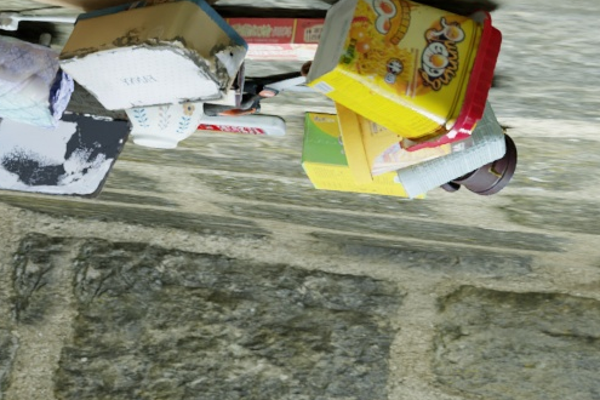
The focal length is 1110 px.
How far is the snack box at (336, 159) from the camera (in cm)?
146.9
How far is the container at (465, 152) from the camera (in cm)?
113.4
